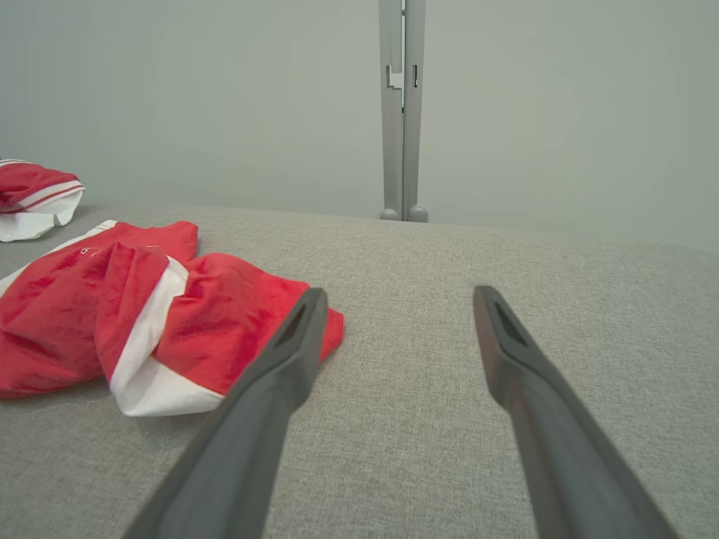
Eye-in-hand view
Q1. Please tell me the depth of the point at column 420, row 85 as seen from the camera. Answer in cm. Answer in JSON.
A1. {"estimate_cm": 60.8}

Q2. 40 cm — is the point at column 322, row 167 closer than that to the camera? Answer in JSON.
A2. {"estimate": false}

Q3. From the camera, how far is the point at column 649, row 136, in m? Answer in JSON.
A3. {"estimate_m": 0.566}

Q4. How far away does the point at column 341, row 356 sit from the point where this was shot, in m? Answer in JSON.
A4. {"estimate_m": 0.237}

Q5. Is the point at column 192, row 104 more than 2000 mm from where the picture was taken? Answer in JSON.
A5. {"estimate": false}

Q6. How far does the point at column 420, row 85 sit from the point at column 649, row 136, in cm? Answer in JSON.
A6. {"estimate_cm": 39.1}

